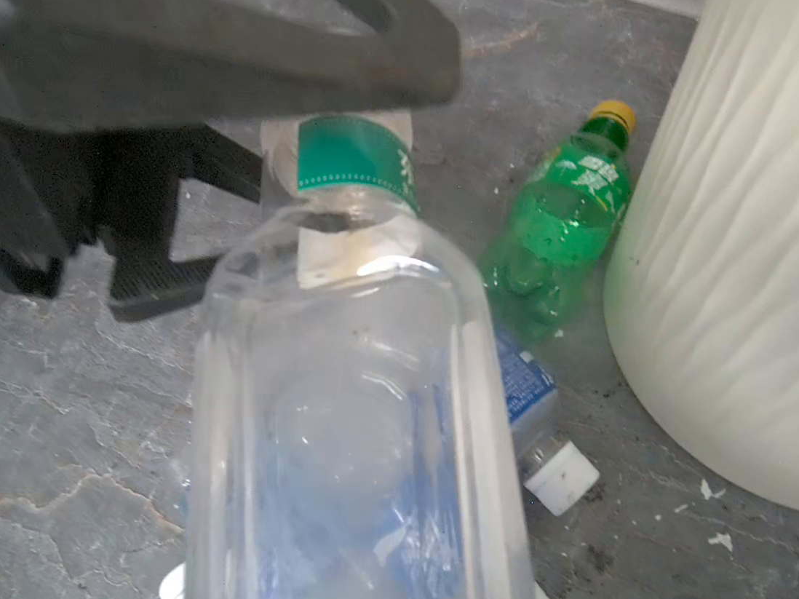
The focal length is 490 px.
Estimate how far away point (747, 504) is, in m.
0.258
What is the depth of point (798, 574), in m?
0.244
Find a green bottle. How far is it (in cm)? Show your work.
Pixel: (538, 263)
Edges: (522, 190), (607, 243)
Apparent size = √((607 - 522)² + (243 - 190)²) = 100 px
Actual size ≈ 5.6 cm
Distance from the camera = focal length × actual size / apparent size = 490 × 5.6 / 100 = 27.4 cm
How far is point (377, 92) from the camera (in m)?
0.090
